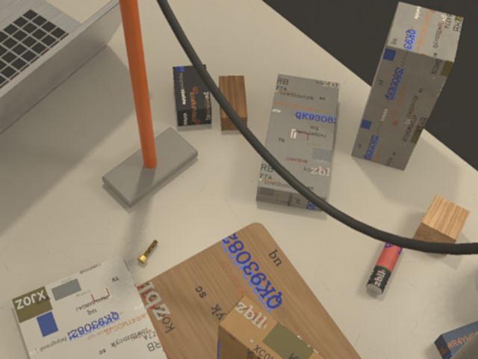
<question>So how far away from us is the point at (x=25, y=57) in this picture? Answer in cm.</question>
<answer>93.5</answer>
<question>What depth does the camera see the point at (x=293, y=335) at? Answer in cm.</question>
<answer>57.8</answer>
<question>Camera distance of the block seen at (x=441, y=222)? Answer in cm.</question>
<answer>78.4</answer>
<question>For my depth test, please say which of the box seen at (x=406, y=84) and the point at (x=374, y=158) is the farther object.</question>
<answer>point at (x=374, y=158)</answer>
<question>what depth is the point at (x=318, y=148) at
Answer in cm.</question>
<answer>84.5</answer>
<question>Does the point at (x=91, y=248) appear closer to the camera than the point at (x=205, y=31) in this picture? (Y/N)</question>
<answer>Y</answer>
<question>how far is the box seen at (x=406, y=84) from the block seen at (x=441, y=222) in real life
Answer in cm.</question>
<answer>17.0</answer>
<question>If I'm looking through this camera, how far away is the point at (x=331, y=111)? Answer in cm.</question>
<answer>87.6</answer>
